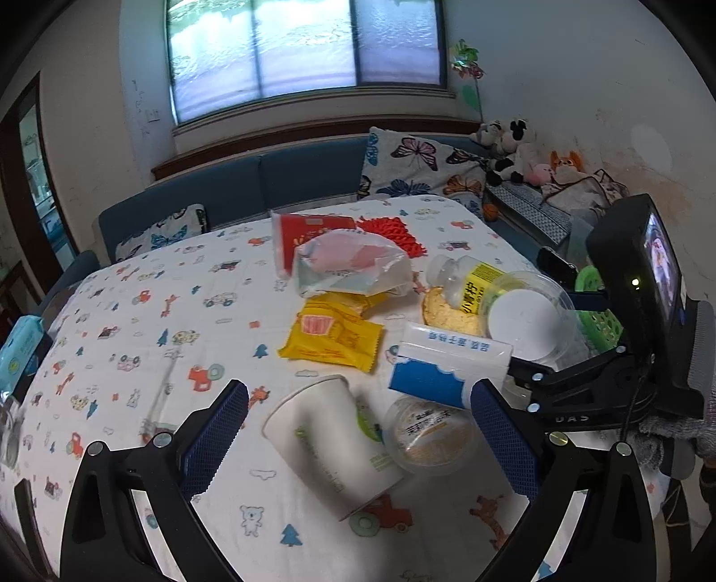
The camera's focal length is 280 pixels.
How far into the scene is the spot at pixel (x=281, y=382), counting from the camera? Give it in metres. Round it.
It's 0.25 metres away.
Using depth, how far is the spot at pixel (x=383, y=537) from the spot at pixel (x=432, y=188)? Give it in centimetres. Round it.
121 centimetres or so.
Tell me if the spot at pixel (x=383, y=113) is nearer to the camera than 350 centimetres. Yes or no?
yes
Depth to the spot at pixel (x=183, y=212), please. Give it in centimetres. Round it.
108 centimetres from the camera.
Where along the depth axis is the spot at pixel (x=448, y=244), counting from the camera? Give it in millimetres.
It's roughly 418 millimetres from the lens.
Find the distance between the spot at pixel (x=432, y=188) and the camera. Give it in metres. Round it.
Roughly 1.09 metres.
